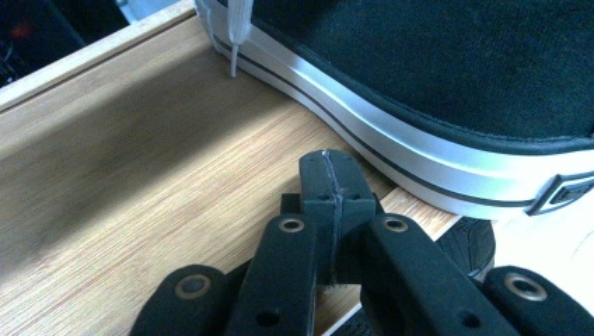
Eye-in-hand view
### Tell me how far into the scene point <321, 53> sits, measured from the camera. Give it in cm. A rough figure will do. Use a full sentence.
Point <321, 53> sits 12 cm from the camera.

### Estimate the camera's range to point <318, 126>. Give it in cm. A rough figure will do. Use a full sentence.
The distance from the camera to point <318, 126> is 13 cm.

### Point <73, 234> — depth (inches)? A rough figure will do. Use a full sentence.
From the viewpoint of this photo, point <73, 234> is 5 in away.

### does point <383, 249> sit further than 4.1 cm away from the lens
yep

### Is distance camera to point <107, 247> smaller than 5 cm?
nope

